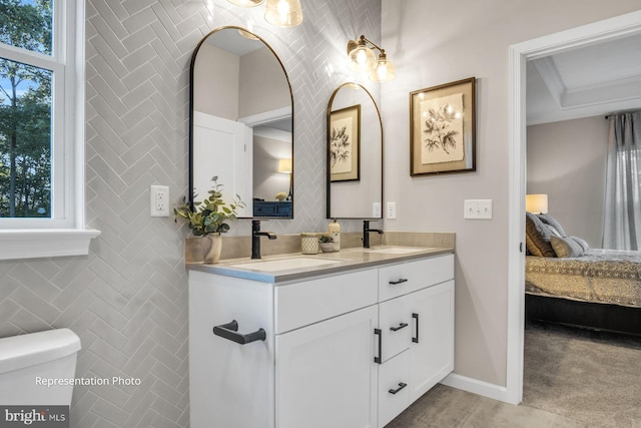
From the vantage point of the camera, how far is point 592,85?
4.73m

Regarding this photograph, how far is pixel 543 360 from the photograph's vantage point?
2.75 metres

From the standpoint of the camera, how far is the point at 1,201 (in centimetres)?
117

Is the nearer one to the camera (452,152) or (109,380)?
(109,380)

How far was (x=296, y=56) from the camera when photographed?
2.09 m

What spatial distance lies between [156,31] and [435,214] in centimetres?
184

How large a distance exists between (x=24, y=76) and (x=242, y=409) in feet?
4.40

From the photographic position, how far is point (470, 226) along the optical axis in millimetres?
2285

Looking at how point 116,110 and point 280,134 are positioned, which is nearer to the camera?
point 116,110

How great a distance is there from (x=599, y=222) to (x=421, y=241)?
444 cm

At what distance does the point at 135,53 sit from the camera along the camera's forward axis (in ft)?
4.63

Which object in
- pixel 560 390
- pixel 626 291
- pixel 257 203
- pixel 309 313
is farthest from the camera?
pixel 626 291

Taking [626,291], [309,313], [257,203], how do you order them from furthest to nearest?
[626,291] → [257,203] → [309,313]

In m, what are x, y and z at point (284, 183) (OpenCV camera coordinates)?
(-0.19, -0.16, 2.00)

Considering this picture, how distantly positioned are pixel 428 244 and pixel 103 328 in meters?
1.86

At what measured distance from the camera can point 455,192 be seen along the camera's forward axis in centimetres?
235

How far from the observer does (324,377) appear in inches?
54.1

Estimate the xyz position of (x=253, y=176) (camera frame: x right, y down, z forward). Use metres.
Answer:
(-0.33, -0.18, 1.85)

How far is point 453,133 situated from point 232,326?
1.79 metres

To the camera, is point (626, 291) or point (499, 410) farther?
point (626, 291)

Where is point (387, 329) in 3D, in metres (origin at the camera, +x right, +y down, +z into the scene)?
(0.30, 0.52, 1.69)

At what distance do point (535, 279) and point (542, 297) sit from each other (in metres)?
0.20

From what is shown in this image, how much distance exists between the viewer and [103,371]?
52.2 inches
